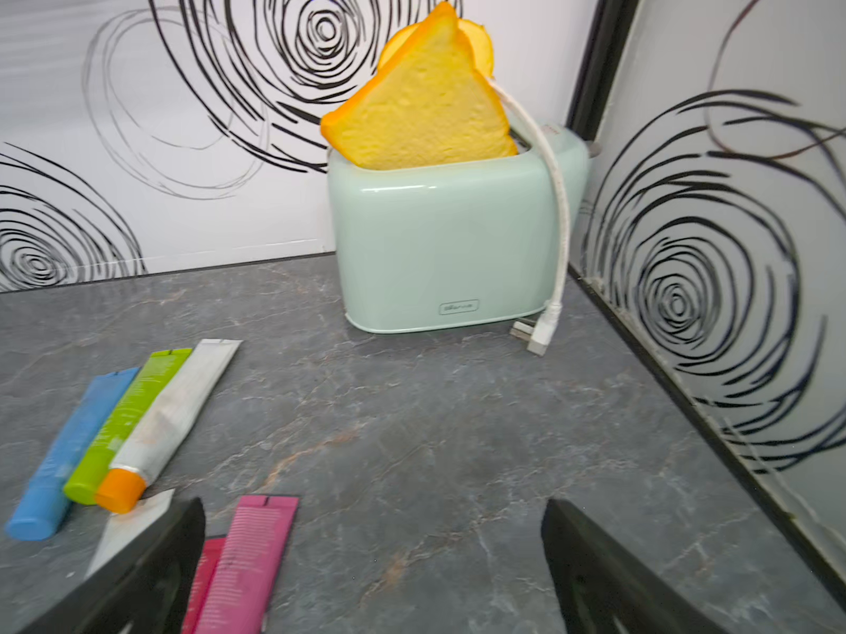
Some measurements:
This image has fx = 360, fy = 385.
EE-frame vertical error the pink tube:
down by 14.8 cm
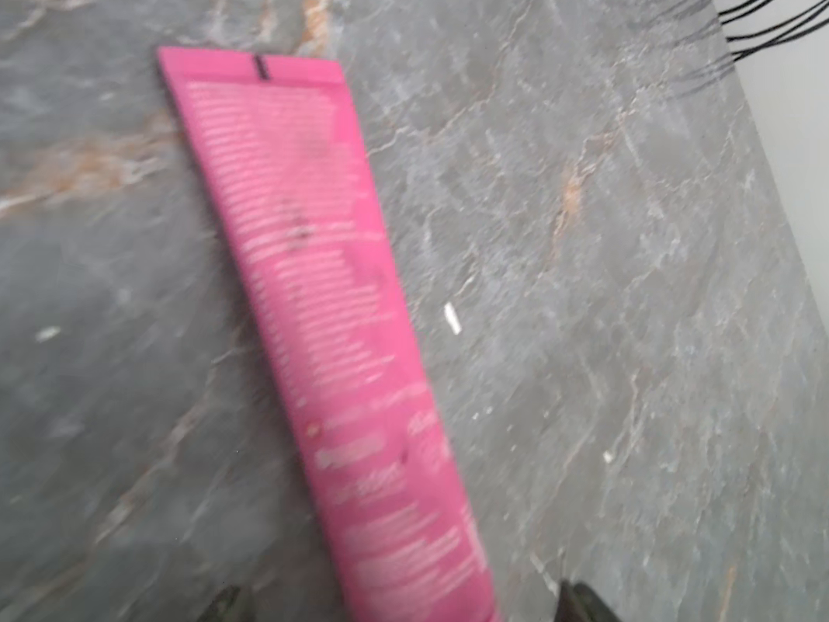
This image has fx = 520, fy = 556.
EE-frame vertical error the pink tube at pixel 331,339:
up by 3.4 cm
